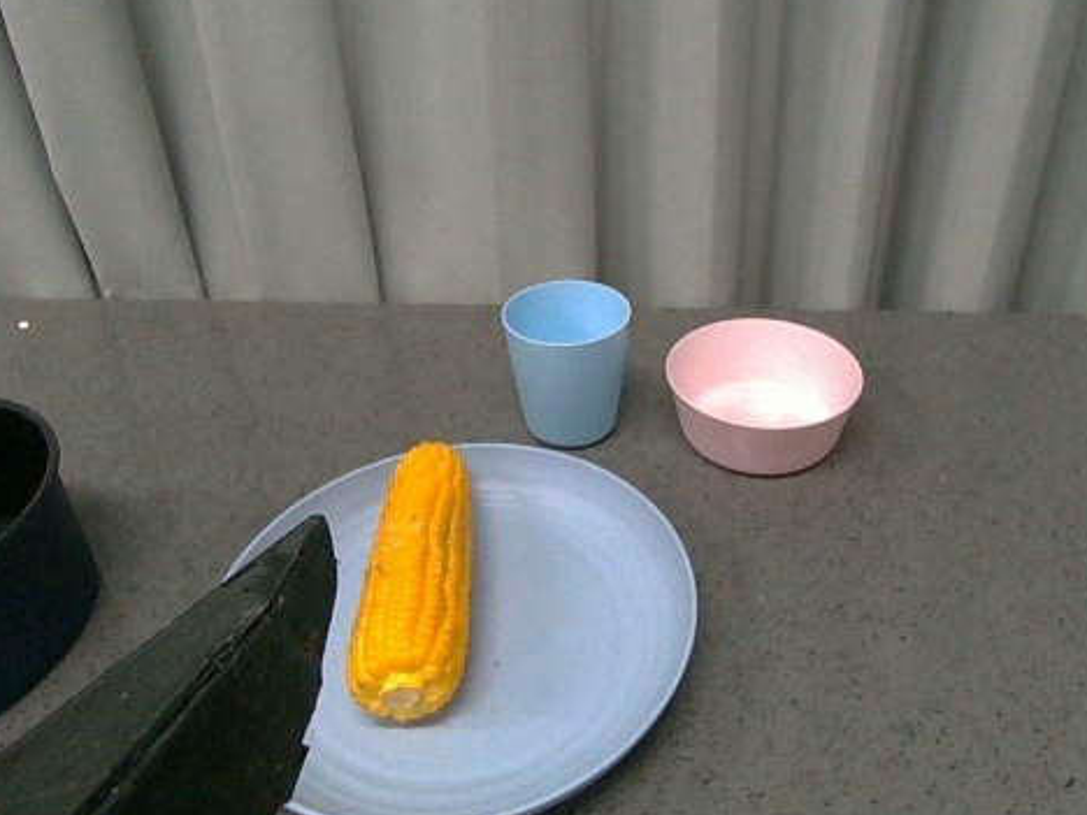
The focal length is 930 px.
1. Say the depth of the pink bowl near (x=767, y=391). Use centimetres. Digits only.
61.3
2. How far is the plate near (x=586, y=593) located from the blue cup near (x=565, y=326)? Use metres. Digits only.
0.186
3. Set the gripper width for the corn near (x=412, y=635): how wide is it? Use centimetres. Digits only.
4.6
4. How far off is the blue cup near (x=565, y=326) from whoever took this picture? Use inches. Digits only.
23.2
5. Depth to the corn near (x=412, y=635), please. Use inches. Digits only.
15.0
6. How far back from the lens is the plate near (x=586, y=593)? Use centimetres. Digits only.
46.1
